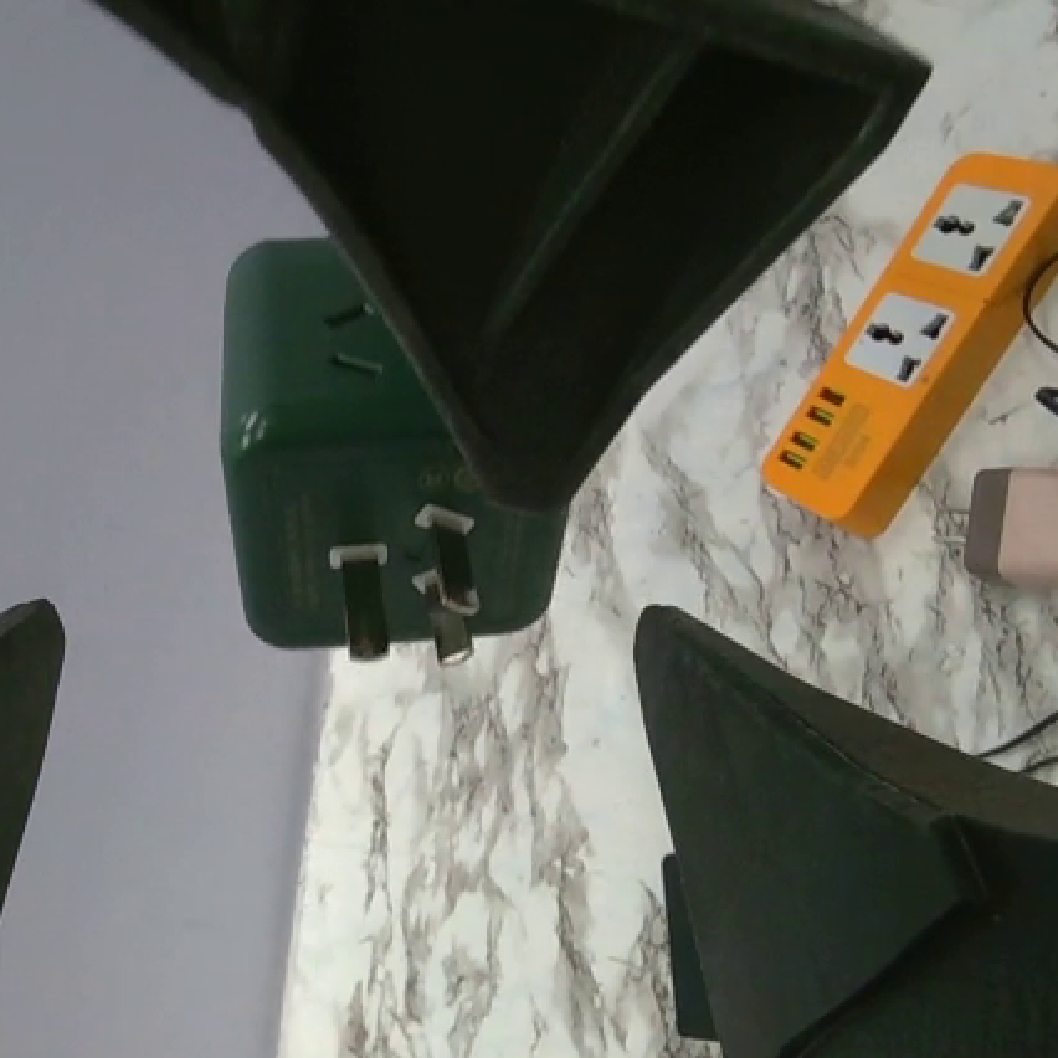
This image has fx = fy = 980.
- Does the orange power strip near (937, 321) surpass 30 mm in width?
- yes
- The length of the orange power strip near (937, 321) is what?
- I'd guess 160 mm.
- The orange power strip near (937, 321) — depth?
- 389 mm, roughly.
